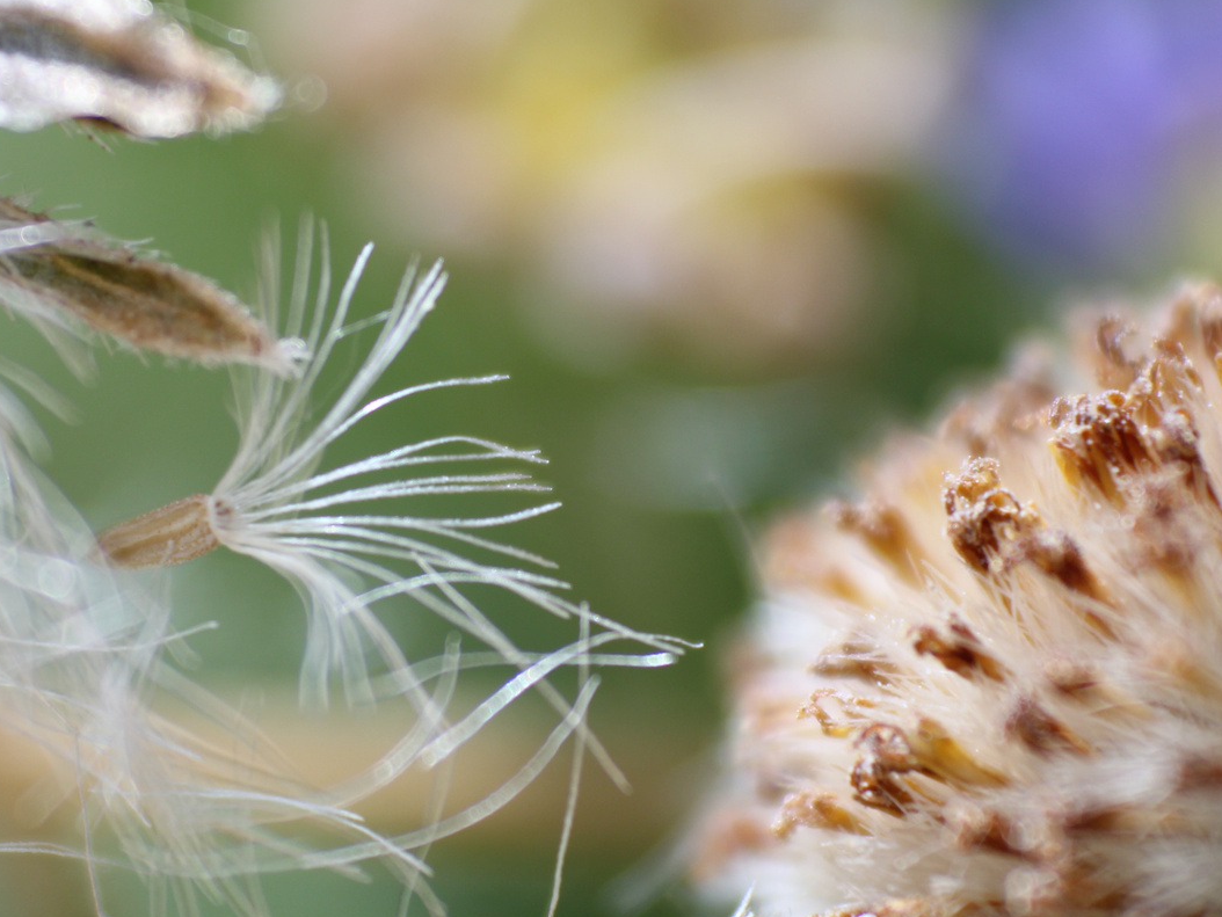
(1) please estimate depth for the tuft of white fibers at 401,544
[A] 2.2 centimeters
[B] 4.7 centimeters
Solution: [B] 4.7 centimeters
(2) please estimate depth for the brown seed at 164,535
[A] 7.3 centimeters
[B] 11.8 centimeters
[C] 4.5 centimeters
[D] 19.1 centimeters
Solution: [C] 4.5 centimeters
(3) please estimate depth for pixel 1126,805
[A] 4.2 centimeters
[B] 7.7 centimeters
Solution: [A] 4.2 centimeters
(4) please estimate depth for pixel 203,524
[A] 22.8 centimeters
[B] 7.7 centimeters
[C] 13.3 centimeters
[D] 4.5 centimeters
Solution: [D] 4.5 centimeters
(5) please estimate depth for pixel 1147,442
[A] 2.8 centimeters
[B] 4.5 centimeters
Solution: [B] 4.5 centimeters
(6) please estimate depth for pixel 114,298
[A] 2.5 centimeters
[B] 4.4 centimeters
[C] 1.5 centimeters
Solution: [B] 4.4 centimeters
